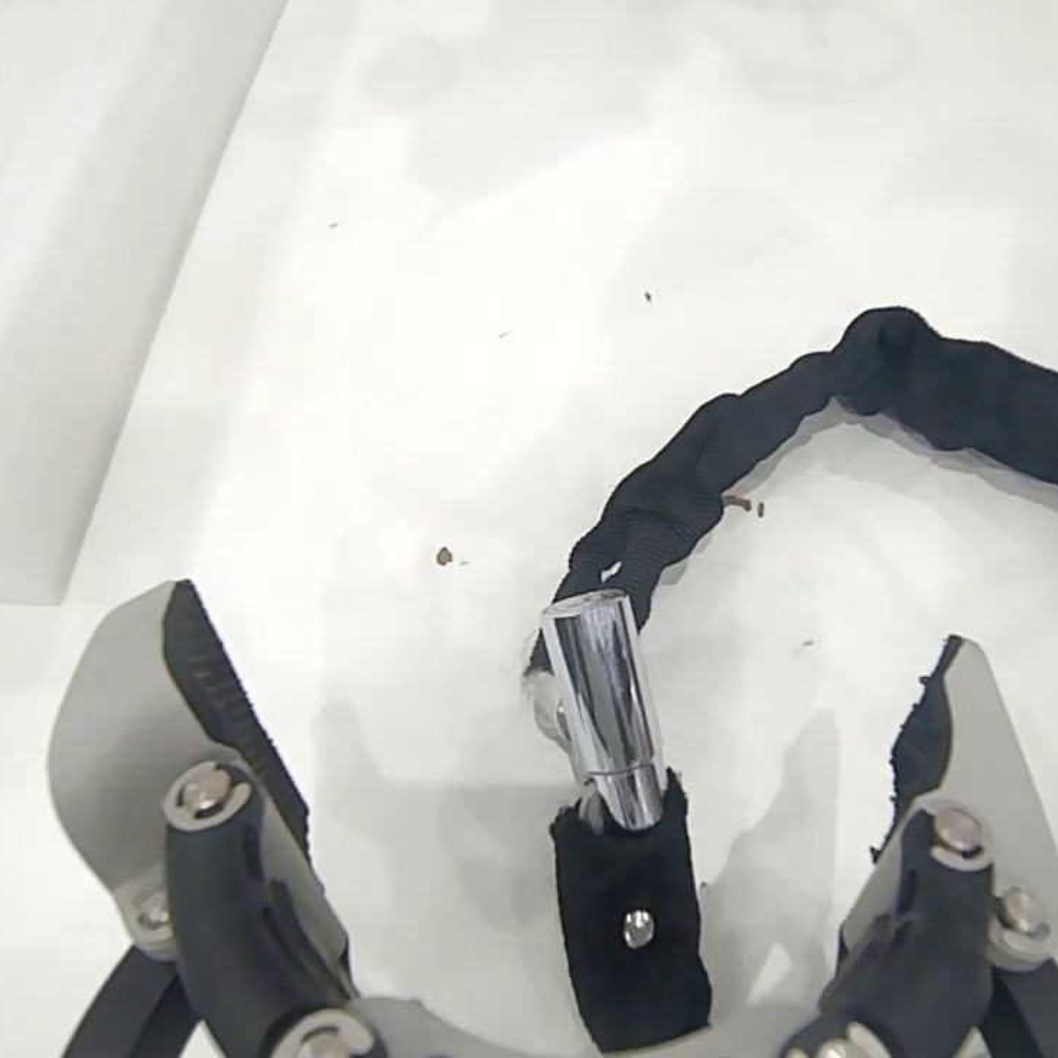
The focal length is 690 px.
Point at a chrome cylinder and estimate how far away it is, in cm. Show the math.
Location: (591, 635)
Edge pixels: (580, 595), (630, 830)
Span in pixels = √((630 - 580)² + (830 - 595)²) = 240 px
Physical span ≈ 4.8 cm
Depth = focal length · physical span / span in pixels = 690 · 4.8 / 240 = 13.8 cm
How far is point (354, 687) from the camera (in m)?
0.176
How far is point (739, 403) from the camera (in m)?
0.181
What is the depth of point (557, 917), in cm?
15.6
